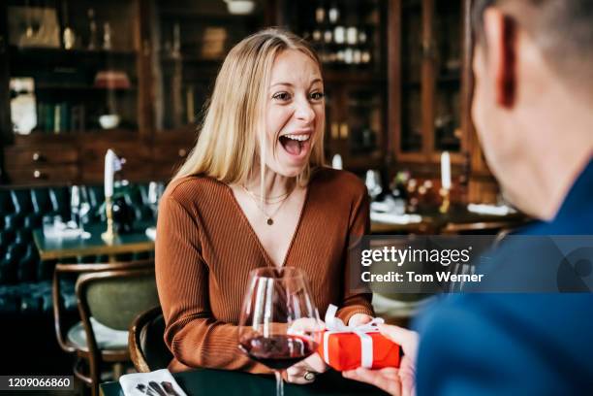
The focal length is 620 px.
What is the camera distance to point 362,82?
16.9 ft

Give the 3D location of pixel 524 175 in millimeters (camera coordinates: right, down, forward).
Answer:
(152, -15, 415)

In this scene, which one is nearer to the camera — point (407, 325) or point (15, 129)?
point (407, 325)

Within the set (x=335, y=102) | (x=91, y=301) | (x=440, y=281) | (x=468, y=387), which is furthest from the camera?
(x=335, y=102)

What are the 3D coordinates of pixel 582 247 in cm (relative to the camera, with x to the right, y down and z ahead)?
(19, 3, 41)

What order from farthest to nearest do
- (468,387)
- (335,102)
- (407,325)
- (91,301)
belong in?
(335,102), (407,325), (91,301), (468,387)

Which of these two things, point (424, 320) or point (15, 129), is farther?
point (15, 129)

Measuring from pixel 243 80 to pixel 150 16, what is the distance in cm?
340

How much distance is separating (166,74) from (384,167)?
6.25ft

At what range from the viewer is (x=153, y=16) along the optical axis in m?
4.54

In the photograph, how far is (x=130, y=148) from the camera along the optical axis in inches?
175

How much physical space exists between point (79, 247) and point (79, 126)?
2024 millimetres

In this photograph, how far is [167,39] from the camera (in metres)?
4.66

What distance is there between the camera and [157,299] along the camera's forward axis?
2.02 m

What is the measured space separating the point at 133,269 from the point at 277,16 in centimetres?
327

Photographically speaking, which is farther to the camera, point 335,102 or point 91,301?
point 335,102

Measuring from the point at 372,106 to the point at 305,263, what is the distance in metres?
3.98

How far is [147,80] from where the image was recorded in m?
4.50

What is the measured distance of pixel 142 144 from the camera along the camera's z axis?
14.6ft

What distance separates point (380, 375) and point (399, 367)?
0.10 feet

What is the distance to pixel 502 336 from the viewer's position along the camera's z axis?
0.33m

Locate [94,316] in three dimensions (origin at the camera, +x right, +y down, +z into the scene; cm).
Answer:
(-67, 39, 207)

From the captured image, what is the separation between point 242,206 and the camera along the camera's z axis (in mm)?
1468
